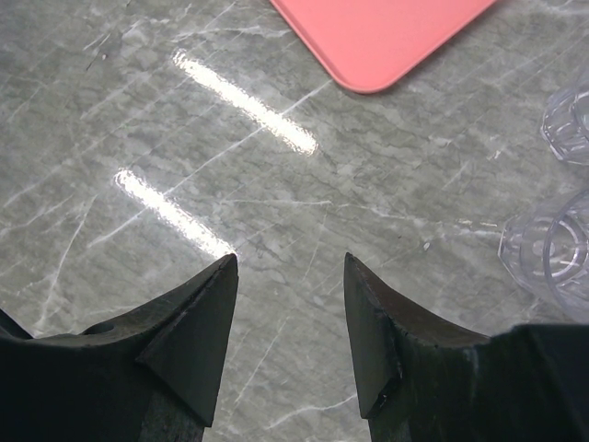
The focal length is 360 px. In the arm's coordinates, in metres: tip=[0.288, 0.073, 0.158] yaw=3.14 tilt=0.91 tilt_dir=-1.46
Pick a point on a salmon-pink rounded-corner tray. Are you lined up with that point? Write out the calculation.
Salmon-pink rounded-corner tray: at (369, 41)
Where the gripper would land if lowered vertically: (324, 246)
Error right in the picture ≈ 0.038 m
Error up in the picture ≈ 0.164 m
Picture right, in the arm's axes = (cos(yaw), sin(yaw)) = (cos(3.14), sin(3.14)) = (-1.000, 0.002)
Picture up, in the arm's axes = (-sin(yaw), cos(yaw)) = (-0.002, -1.000)
Move = error right × picture right + error up × picture up = 0.038 × (-1.000, 0.002) + 0.164 × (-0.002, -1.000) = (-0.038, -0.164) m
Target = tip + move = (0.288, 0.073) + (-0.038, -0.164) = (0.250, -0.091) m
Length of the move = √((-0.038)² + (-0.164)²) = 0.168 m
Lined up (within 0.02 m)? 0.168 ≥ 0.02, so no
